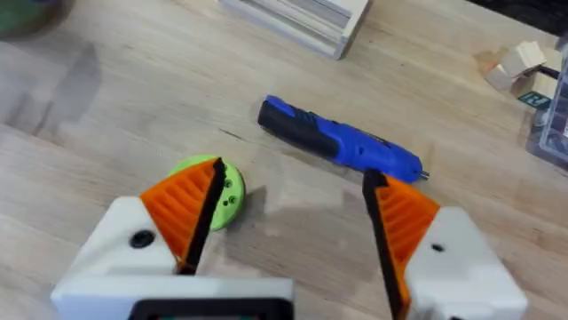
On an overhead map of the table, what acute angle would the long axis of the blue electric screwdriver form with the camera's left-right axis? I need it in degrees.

21

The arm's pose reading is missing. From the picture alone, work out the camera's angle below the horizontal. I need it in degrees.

78

